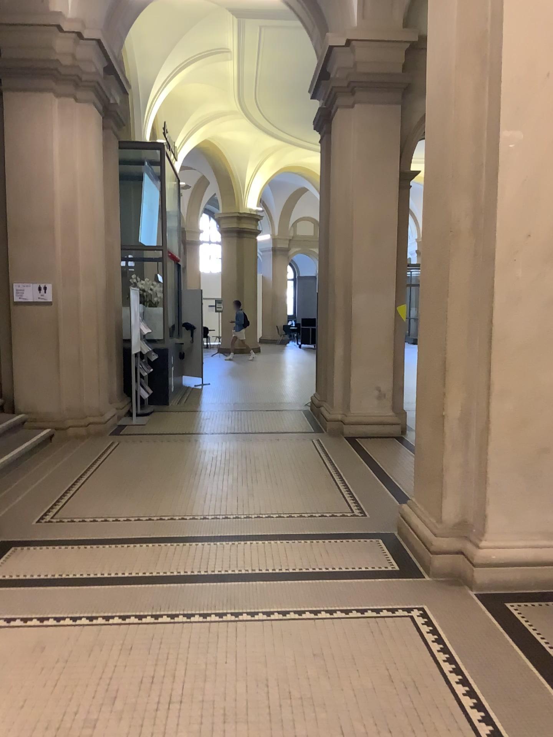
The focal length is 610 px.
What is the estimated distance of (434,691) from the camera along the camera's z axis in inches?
97.4

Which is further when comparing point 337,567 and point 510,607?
point 337,567

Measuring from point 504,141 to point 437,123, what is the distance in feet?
1.70

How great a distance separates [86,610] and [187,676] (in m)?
0.81

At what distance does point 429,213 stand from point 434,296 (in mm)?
531

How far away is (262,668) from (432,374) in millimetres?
1984

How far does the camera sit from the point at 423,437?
4012mm

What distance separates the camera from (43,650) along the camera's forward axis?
109 inches

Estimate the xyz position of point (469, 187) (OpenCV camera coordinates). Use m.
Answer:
(1.09, -0.97, 3.43)

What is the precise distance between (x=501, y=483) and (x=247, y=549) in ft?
5.25

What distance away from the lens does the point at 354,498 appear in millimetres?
4863

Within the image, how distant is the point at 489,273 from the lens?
3.39 m

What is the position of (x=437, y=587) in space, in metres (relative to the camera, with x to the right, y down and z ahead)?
(0.90, 1.26, 3.41)

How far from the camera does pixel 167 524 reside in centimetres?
433

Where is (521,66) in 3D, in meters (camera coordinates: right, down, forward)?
(1.30, -1.56, 3.25)

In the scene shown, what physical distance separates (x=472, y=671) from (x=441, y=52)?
10.9 ft

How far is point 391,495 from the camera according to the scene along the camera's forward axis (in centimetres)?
484

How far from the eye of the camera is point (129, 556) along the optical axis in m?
3.81

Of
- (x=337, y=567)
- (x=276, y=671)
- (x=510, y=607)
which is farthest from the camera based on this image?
(x=337, y=567)

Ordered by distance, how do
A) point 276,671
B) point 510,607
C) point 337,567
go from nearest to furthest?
point 276,671 < point 510,607 < point 337,567

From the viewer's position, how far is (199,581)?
3455mm
